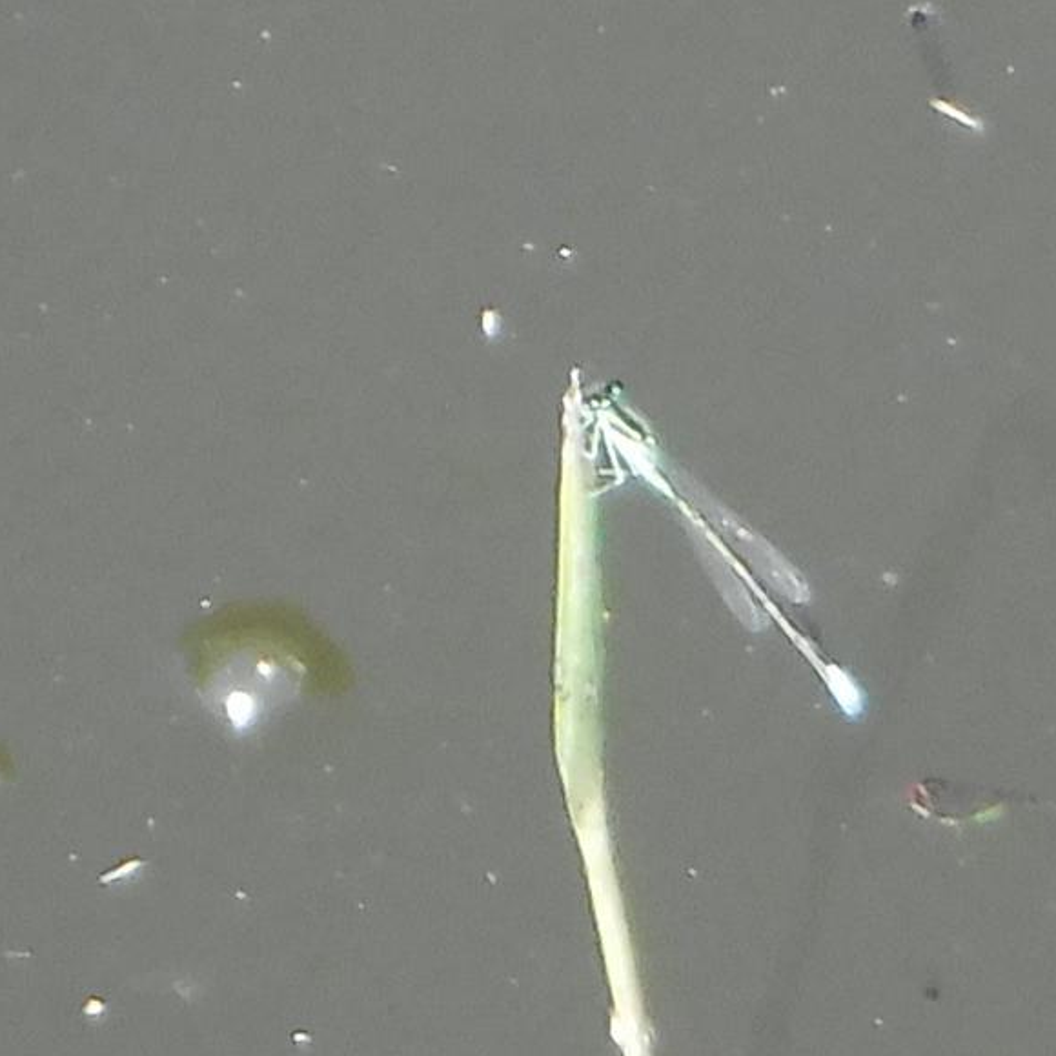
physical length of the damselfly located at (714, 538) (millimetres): 29
